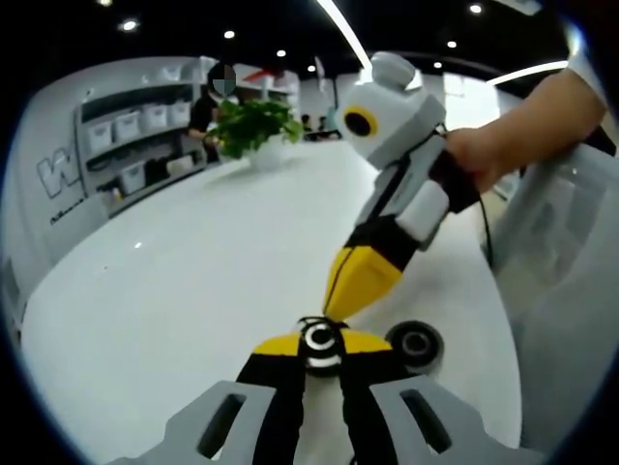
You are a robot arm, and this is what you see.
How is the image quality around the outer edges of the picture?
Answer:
Dark corners with fisheye distortion
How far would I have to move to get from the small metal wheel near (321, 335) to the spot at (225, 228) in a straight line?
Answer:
265 mm
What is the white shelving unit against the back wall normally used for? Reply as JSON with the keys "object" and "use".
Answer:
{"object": "shelving unit", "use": "storing bins and other items"}
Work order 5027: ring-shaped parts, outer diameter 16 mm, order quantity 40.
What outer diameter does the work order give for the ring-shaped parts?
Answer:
The work order gives an outer diameter of 16 mm.
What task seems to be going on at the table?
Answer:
Handling small round parts with grippers
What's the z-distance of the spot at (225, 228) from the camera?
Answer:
322 mm
